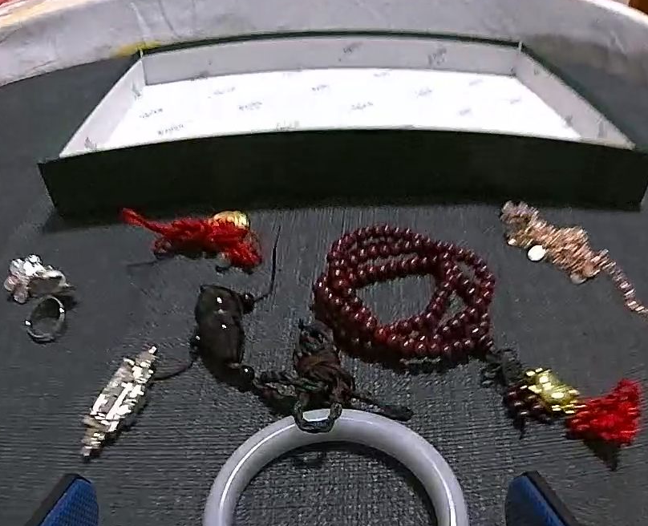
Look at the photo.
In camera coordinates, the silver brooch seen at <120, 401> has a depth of 145 mm.
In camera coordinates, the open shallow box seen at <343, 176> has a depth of 235 mm.
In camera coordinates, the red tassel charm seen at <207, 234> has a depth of 204 mm.
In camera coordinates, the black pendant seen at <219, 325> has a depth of 161 mm.
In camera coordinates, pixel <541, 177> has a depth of 238 mm.
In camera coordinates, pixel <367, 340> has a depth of 164 mm.
